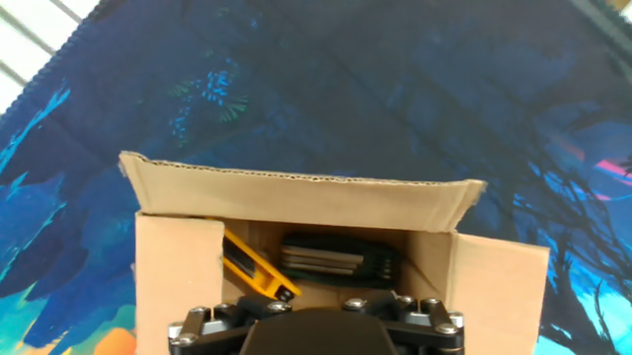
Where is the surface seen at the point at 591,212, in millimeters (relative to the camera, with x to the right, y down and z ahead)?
(272, 29, 450)

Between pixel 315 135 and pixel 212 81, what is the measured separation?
111mm

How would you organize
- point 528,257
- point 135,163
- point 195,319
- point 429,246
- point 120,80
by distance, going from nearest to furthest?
point 195,319, point 135,163, point 528,257, point 429,246, point 120,80

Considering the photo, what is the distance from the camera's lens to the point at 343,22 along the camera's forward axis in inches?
17.04

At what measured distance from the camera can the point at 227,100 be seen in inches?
16.98

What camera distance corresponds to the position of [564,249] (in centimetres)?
45.1

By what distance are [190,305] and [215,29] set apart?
266 millimetres

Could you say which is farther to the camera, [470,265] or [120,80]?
[120,80]

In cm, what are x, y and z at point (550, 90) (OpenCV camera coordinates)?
(22.8, -9.3, 44.4)

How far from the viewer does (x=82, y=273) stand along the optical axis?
0.433 meters

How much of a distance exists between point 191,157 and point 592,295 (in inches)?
16.77

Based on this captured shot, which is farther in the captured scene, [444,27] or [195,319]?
[444,27]

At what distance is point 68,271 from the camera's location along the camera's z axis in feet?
1.419

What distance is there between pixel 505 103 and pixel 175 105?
0.322 m

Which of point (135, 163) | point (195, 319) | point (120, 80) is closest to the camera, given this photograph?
point (195, 319)

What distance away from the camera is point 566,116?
445 mm

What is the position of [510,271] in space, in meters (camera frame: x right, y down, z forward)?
(0.121, 0.056, 0.285)

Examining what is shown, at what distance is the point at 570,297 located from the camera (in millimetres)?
454

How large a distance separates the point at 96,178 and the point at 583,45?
1.618 ft

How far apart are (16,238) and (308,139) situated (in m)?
0.296

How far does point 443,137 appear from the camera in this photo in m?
0.442

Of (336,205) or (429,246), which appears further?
(429,246)

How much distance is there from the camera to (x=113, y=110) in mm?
427
